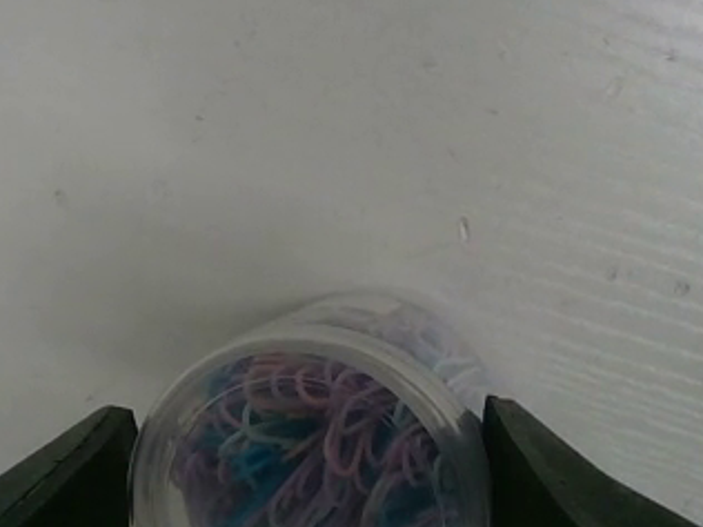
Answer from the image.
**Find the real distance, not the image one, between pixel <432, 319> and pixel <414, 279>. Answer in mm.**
I'd say 9 mm.

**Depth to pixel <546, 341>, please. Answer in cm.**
17.8 cm, roughly.

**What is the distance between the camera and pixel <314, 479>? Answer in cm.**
I'd estimate 14.3 cm.

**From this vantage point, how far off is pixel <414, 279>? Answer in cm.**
Estimated at 18.2 cm.

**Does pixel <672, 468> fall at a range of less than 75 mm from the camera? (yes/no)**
no

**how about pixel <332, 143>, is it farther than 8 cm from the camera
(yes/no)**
yes

